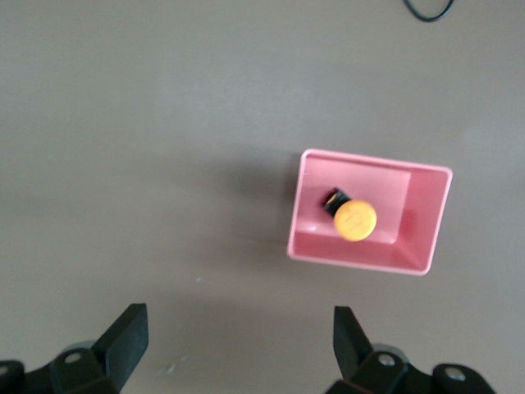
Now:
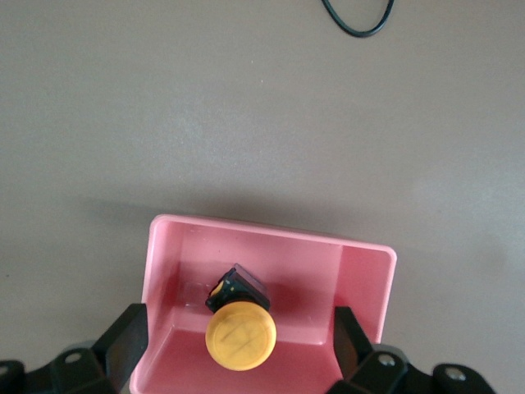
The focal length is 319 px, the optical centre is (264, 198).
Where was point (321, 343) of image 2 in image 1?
[393, 242]
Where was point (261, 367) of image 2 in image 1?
[356, 251]
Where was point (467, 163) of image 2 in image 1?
[507, 113]
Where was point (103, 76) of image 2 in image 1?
[249, 61]
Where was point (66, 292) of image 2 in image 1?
[226, 206]
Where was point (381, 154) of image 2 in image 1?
[441, 109]
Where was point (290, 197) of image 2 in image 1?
[374, 141]
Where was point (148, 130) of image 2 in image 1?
[278, 97]
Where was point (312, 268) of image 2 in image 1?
[388, 190]
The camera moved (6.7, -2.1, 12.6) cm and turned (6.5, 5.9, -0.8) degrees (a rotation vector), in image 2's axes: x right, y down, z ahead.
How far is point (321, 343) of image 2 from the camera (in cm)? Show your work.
Match in image 1: (393, 242)
Lens distortion: small
Without the rotation = (393, 242) rotated by (-6.5, -5.9, 0.8) degrees = (358, 279)
Disparity in y = 279 − 343 = -64 px
Pixels from centre = 279 − 198 = 81 px
Depth = (focal length × move down − pixels from centre × move ahead) / disparity = (319 × (-2.1) − 81 × 12.6) / (-64) = (-669.9 − 1020.6) / (-64) = -1690.5 / (-64) = 26.4 cm
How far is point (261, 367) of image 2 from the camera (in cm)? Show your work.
Match in image 1: (356, 251)
Lens distortion: small
Without the rotation = (356, 251) rotated by (-6.5, -5.9, 0.8) degrees = (322, 288)
Disparity in y = 288 − 367 = -79 px
Pixels from centre = 288 − 198 = 90 px
Depth = (focal length × move down − pixels from centre × move ahead) / disparity = (319 × (-2.1) − 90 × 12.6) / (-79) = (-669.9 − 1134) / (-79) = -1803.9 / (-79) = 22.8 cm
